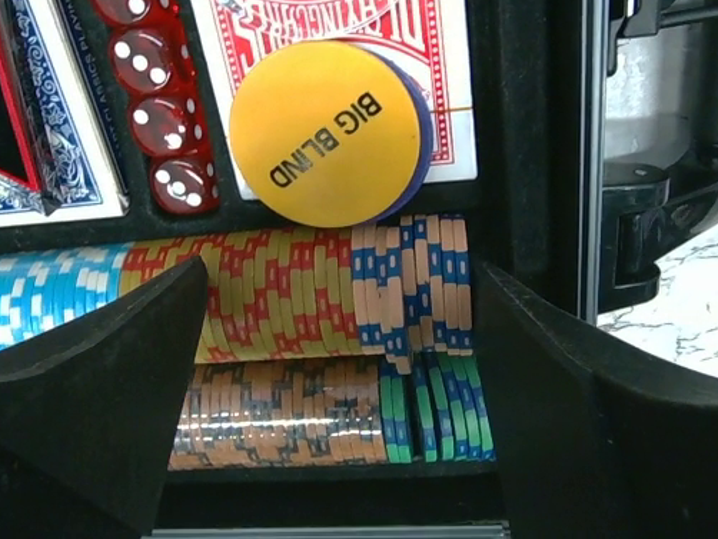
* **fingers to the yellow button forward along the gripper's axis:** 2.2 cm
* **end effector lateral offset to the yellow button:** left: 0.3 cm
